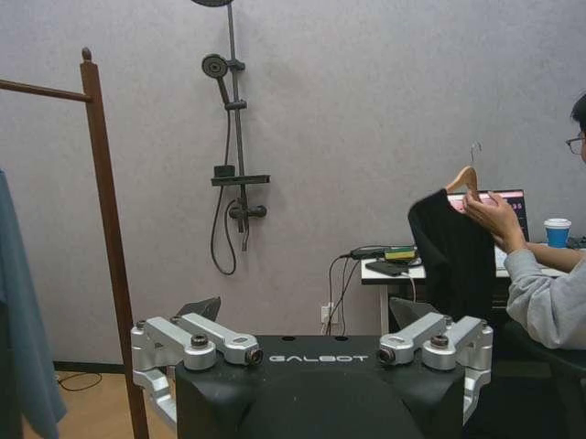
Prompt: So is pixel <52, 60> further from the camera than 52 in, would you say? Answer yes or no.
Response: Yes

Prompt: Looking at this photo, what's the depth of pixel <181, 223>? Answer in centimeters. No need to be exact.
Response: 195 cm

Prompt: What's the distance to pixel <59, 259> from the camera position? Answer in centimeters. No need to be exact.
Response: 214 cm

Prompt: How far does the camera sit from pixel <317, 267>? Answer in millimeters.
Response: 1840 mm

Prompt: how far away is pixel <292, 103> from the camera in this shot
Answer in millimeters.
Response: 1750 mm

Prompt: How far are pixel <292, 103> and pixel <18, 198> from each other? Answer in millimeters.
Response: 1726 mm

